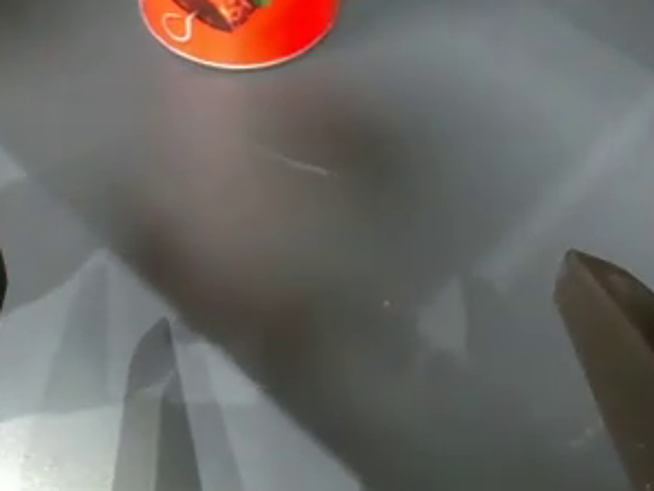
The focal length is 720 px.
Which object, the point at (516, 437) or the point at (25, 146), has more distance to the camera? point at (25, 146)
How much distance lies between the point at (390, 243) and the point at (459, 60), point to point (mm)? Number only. 84
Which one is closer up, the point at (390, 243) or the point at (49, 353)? point at (49, 353)
